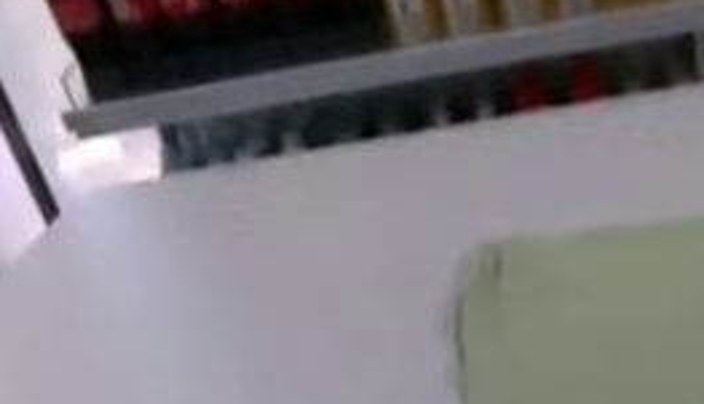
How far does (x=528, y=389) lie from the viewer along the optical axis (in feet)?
1.211

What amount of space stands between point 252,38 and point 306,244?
0.721 meters

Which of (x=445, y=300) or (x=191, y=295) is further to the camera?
(x=191, y=295)

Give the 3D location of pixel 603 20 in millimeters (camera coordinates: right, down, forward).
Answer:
(322, -231, 1125)

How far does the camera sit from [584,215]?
50.2 centimetres

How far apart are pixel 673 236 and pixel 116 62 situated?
97.0cm

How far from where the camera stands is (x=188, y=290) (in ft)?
1.785

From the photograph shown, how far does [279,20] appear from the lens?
1.214m

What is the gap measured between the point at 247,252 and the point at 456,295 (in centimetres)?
16.2

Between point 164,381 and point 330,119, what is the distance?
104.2 cm

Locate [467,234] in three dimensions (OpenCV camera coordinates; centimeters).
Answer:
(6.9, 1.9, 51.9)

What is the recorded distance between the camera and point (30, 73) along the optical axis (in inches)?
75.30

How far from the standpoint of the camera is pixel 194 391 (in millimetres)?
443

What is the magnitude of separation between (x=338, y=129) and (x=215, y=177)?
2.467ft

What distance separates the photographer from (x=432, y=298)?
463mm

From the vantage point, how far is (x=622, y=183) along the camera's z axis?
20.69 inches

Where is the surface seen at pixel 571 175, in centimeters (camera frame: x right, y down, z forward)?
(14.0, -1.7, 55.4)

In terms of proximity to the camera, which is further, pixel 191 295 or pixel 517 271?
pixel 191 295

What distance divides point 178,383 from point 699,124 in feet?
1.219

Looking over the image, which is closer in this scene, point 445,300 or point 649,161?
point 445,300

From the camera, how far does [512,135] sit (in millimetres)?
633
